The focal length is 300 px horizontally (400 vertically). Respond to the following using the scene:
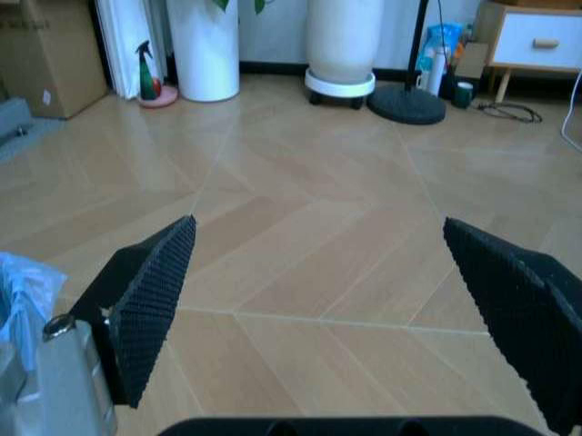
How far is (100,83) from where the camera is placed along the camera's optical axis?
5.349 feet

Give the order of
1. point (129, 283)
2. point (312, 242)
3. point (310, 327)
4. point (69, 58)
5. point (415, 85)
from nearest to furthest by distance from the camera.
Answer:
point (129, 283), point (310, 327), point (312, 242), point (69, 58), point (415, 85)

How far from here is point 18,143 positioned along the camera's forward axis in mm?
1262

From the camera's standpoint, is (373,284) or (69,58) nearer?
(373,284)

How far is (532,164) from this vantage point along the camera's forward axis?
125.9 cm

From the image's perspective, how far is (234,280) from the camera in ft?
2.531

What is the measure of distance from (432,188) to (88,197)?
4.040 ft

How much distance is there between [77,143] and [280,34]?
51.24 inches

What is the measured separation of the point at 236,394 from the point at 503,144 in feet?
4.835

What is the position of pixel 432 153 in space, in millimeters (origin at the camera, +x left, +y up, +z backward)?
(-632, 218, -1293)

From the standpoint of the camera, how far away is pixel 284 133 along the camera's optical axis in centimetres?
139.8

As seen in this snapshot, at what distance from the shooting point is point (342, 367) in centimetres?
61.7

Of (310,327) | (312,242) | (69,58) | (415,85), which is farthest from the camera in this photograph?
(415,85)

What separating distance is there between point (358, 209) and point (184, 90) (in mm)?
1179

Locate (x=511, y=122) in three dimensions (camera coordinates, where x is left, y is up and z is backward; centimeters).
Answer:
(-119.9, 39.5, -157.4)

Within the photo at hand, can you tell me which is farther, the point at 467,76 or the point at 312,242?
the point at 467,76

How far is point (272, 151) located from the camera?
1.268 metres

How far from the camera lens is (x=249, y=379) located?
596 mm

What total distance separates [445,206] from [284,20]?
1.432m

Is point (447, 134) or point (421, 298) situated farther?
point (447, 134)

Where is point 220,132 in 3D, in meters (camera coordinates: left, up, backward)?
(0.323, 0.311, -1.389)

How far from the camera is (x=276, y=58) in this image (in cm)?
203.4

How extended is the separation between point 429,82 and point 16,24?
209.4cm
